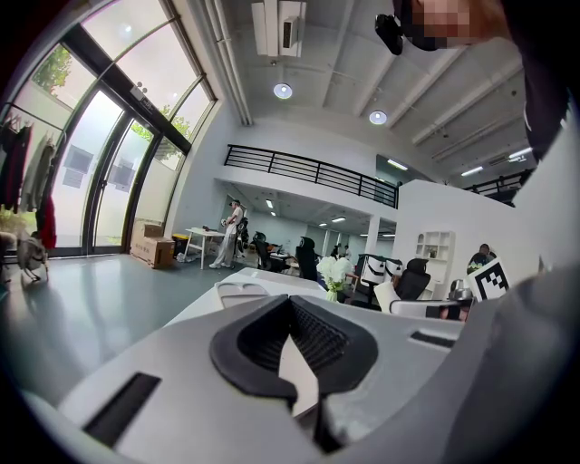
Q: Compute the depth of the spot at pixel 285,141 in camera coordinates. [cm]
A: Approximately 402.8 centimeters
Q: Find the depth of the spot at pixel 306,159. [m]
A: Approximately 3.995 meters
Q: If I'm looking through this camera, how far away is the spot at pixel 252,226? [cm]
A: Approximately 685.5 centimeters
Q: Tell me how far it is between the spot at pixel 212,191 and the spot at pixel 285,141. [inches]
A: Approximately 111.0 inches
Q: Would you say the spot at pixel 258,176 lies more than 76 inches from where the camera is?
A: Yes
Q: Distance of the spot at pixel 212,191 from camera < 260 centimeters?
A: No
